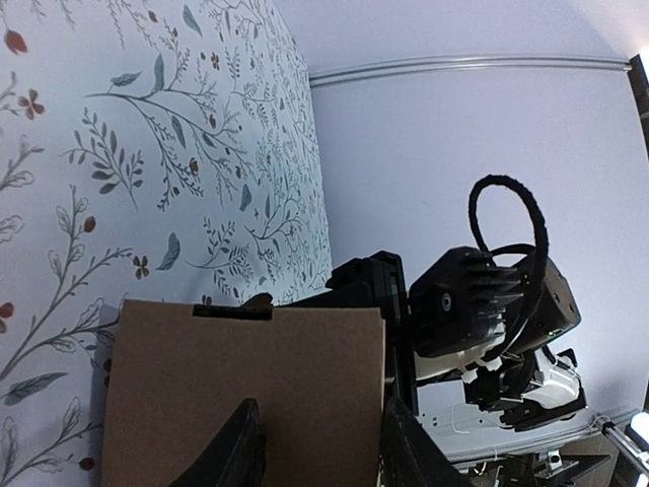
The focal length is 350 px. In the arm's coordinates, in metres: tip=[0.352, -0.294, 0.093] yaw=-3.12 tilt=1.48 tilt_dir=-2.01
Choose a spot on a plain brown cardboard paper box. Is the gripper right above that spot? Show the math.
Plain brown cardboard paper box: pixel (309, 364)
Where the gripper would land: (304, 417)
Error right in the picture ~ -0.002 m
Error up in the picture ~ 0.017 m
Picture right, in the arm's axes = (cos(yaw), sin(yaw)) = (cos(-3.12), sin(-3.12)) = (-1.000, -0.022)
Picture up, in the arm's axes = (-sin(yaw), cos(yaw)) = (0.022, -1.000)
Move = error right * picture right + error up * picture up = -0.002 * (-1.000, -0.022) + 0.017 * (0.022, -1.000) = (0.002, -0.017) m
Goal = tip + move = (0.352, -0.294) + (0.002, -0.017) = (0.354, -0.311) m
Distance to move = sqrt(0.002**2 + (-0.017)**2) = 0.017 m
Lined up (within 0.02 m)? 0.017 < 0.02, so yes
